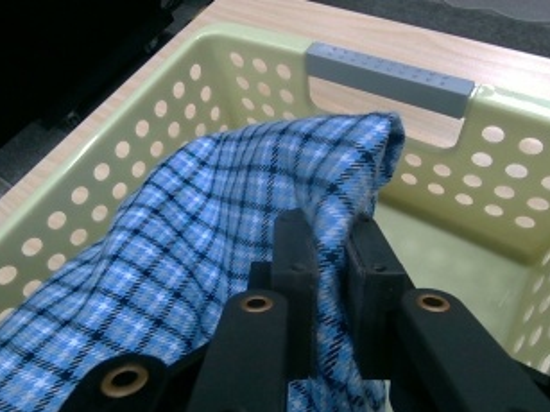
Give me the depth of the blue checked cloth. A rough figure will do. Answer in a sentence.
The blue checked cloth appears at a camera distance of 4 inches.

Give me the depth of the grey handle. A rough figure will do. Answer in a sentence.
The grey handle appears at a camera distance of 6 inches.

Give me the depth of the pale green perforated basket. A rough figure will do. Answer in a sentence.
The pale green perforated basket appears at a camera distance of 7 inches.

